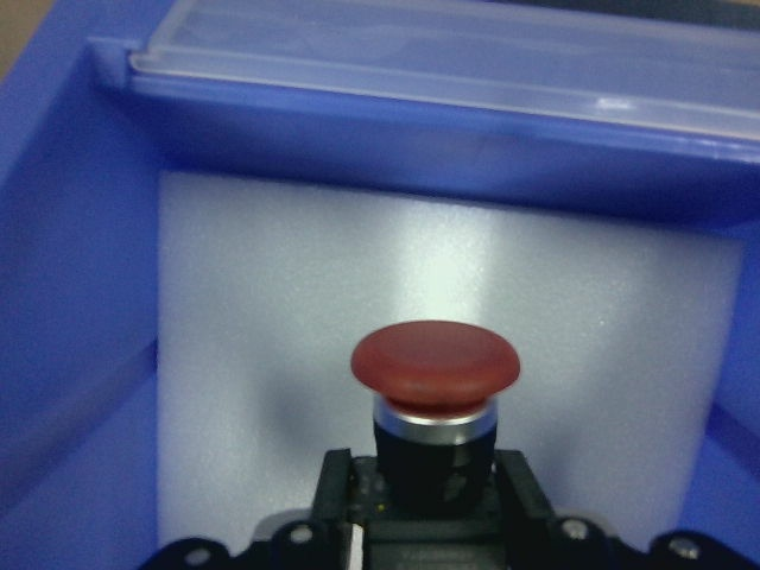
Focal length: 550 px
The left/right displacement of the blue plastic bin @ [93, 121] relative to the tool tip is 7.6 centimetres left.
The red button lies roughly 5.0 centimetres from the fingertips.
